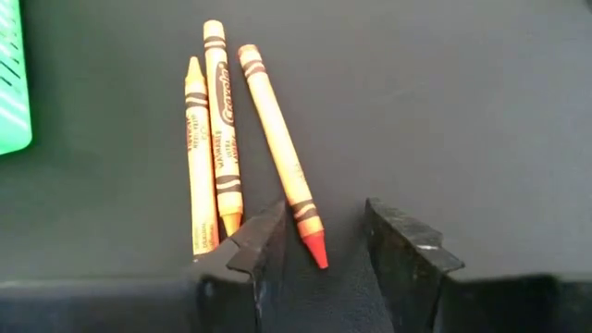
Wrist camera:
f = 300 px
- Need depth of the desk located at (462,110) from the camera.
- 127 mm.
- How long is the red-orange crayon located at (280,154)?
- 96 mm.
